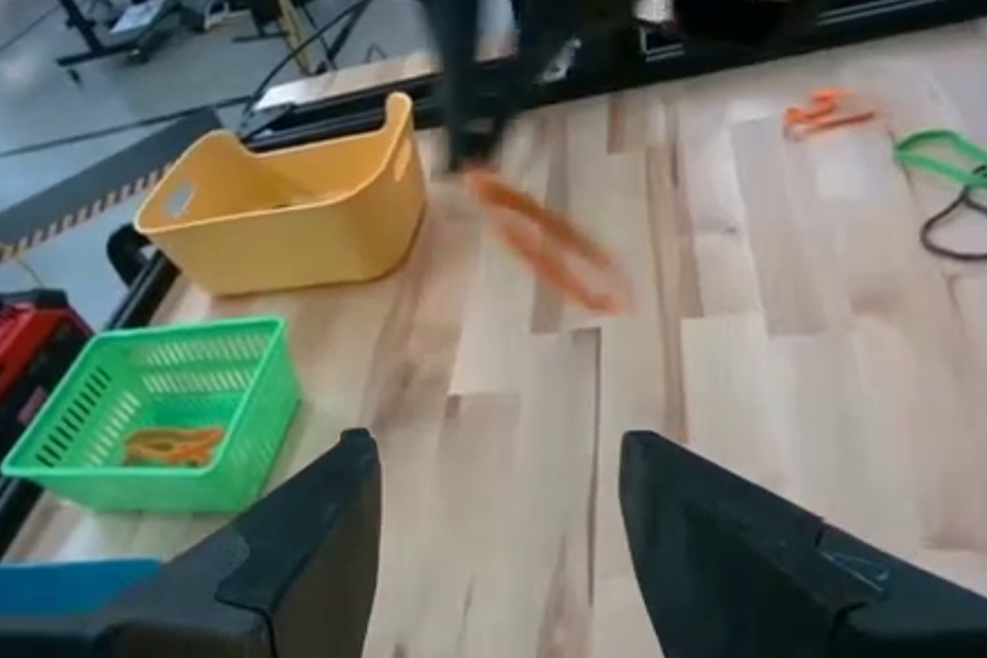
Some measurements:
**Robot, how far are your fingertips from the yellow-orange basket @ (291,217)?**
15.5 inches

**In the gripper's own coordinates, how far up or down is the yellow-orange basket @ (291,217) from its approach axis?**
down by 1.4 inches

